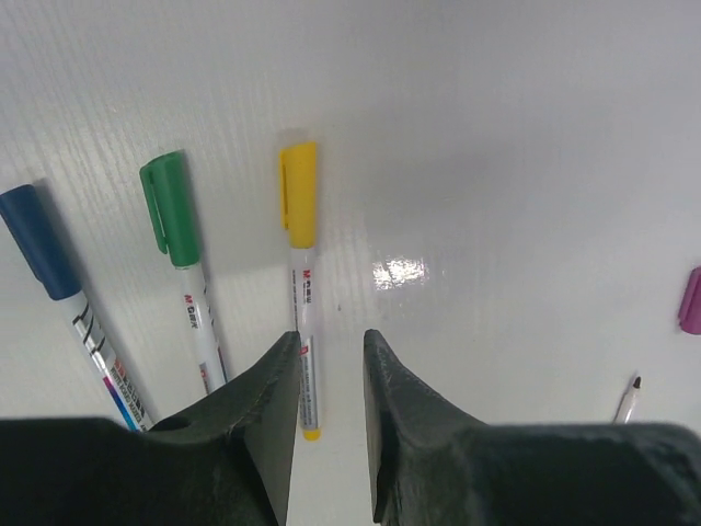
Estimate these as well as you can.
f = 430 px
**Is the green cap at 164,183 too big across to fit between gripper fingers set to 30 mm? Answer yes or no.**
no

**Tell me the move, in the camera's own directions (left/right, up/down, forward/back), that brings the pen at 23,213 to where the yellow cap at 298,159 is.**
right 93 mm, up 22 mm and forward 16 mm

**Is the yellow cap at 298,159 too wide for fingers limited to a 30 mm opening? Answer yes or no.**
no

**quick one: does the pen at 23,213 move right or left to get to the green cap at 164,183?**
right

